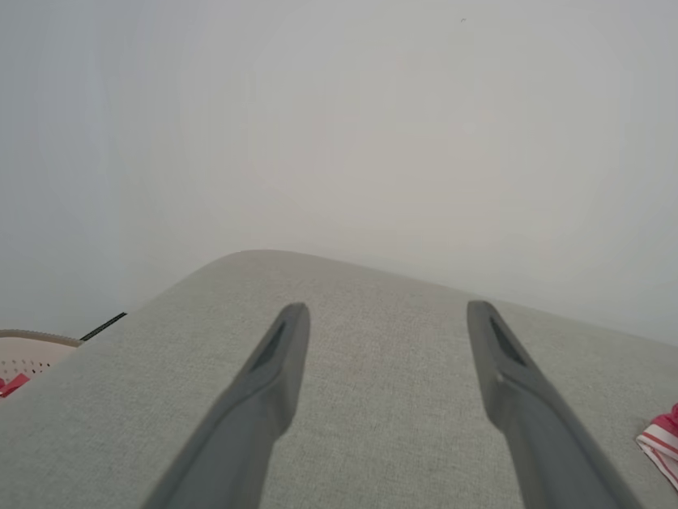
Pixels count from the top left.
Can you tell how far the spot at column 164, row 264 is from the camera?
Roughly 0.850 m.
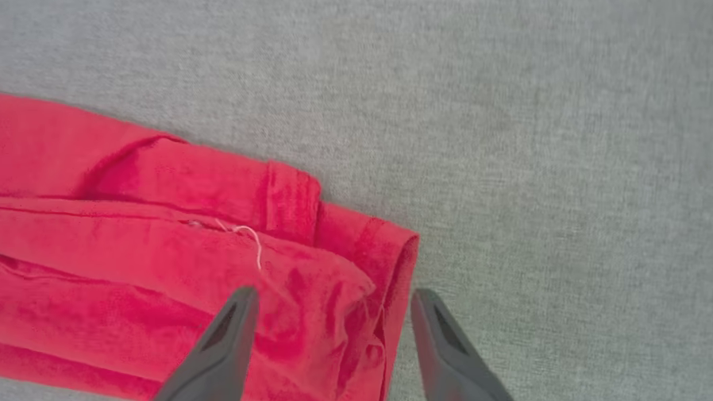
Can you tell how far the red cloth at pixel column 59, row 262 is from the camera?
Roughly 0.156 m.
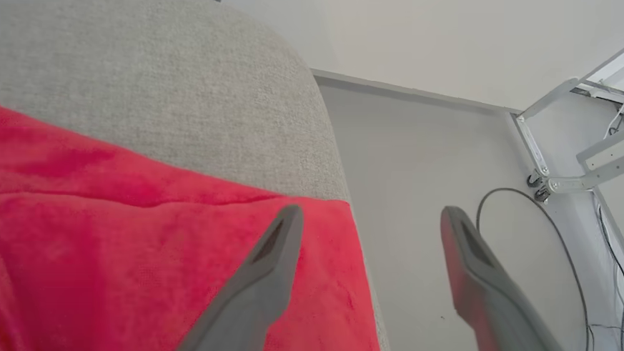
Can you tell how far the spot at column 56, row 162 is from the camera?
Roughly 0.202 m.
